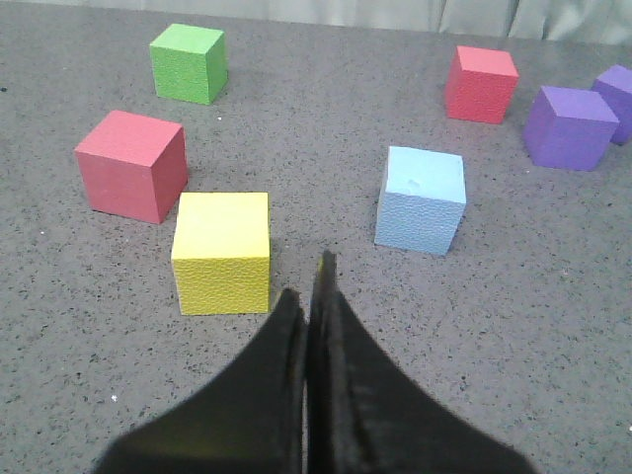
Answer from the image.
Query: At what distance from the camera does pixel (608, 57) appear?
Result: ~719 mm
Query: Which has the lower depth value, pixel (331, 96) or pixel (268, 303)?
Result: pixel (268, 303)
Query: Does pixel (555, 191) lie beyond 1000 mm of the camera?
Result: no
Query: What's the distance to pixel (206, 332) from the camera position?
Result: ~327 mm
